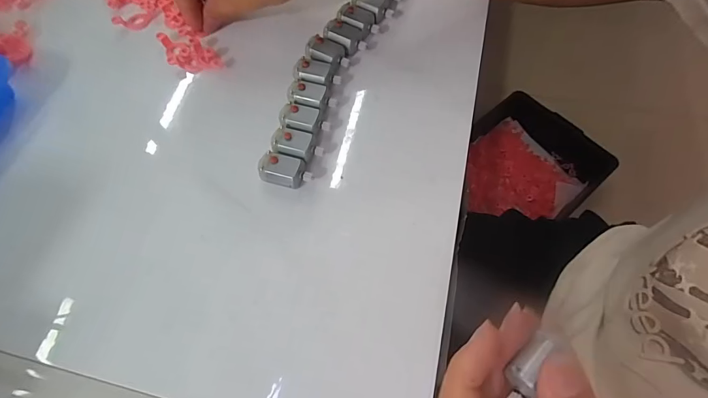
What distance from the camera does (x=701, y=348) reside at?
0.692 feet

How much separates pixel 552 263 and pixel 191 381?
49.9 cm

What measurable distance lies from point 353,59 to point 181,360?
0.229 m

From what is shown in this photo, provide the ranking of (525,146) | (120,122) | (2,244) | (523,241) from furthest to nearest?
(525,146)
(523,241)
(120,122)
(2,244)

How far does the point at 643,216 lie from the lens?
1025 millimetres

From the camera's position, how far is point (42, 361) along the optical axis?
0.206 meters

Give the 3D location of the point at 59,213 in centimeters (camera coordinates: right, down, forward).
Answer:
(-18.8, 0.9, 24.3)

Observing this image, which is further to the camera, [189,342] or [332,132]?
[332,132]

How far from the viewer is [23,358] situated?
0.208 m

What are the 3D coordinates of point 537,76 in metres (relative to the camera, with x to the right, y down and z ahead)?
(0.485, -0.326, 1.006)

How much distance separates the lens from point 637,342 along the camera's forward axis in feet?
0.821

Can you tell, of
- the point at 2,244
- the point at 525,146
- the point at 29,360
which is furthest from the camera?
the point at 525,146

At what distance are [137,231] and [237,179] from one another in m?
0.069

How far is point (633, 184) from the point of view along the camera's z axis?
1.027m

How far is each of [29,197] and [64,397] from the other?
12.9 cm

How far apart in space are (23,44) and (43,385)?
0.868 ft

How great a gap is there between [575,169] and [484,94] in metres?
0.342

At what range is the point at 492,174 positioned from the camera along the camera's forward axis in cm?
112.8

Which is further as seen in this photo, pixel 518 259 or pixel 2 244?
pixel 518 259

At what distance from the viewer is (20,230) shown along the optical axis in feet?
0.780

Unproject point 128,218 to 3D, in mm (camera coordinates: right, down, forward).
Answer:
(-143, 12, 242)

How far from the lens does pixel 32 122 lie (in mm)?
276

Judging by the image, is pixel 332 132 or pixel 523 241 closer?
pixel 332 132
